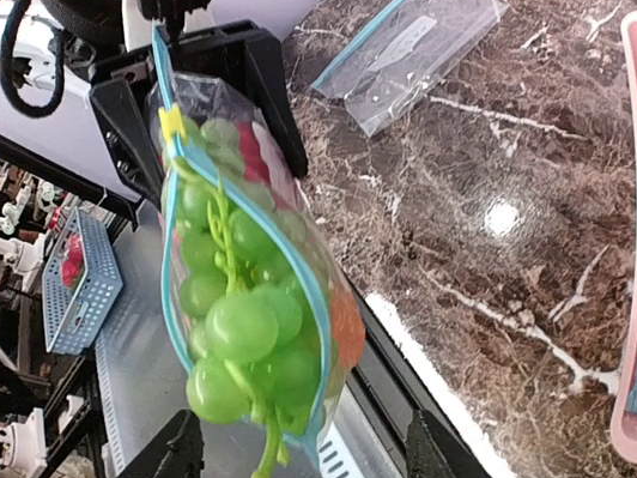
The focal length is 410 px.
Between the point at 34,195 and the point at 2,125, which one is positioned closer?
the point at 2,125

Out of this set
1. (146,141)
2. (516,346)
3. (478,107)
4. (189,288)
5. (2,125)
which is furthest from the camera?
(2,125)

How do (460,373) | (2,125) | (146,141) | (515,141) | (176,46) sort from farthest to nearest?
(2,125) → (515,141) → (460,373) → (176,46) → (146,141)

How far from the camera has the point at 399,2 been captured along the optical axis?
0.500 m

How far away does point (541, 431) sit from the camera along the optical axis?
24.3 cm

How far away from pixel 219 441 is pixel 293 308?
0.386 metres

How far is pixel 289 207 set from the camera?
15.3cm

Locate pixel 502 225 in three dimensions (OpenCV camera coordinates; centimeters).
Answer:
(15.4, -1.0, 32.0)

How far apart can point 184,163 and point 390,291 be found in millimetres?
268

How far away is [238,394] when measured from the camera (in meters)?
0.105

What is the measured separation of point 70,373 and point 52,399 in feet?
0.363

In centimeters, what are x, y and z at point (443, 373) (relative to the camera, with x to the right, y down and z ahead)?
(10.1, 10.8, 30.8)

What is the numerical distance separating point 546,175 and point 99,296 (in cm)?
70.8

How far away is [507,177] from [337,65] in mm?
303

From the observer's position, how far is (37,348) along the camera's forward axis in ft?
9.502

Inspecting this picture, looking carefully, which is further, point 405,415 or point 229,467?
point 229,467

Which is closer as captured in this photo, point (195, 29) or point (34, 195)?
point (195, 29)

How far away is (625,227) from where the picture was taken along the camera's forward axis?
0.824ft

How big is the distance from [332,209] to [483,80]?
213 millimetres

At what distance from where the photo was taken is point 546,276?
11.10 inches

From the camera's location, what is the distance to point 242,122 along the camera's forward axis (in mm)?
176

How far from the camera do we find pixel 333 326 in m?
0.127

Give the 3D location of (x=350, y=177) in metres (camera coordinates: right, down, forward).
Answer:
(0.035, -0.067, 0.447)
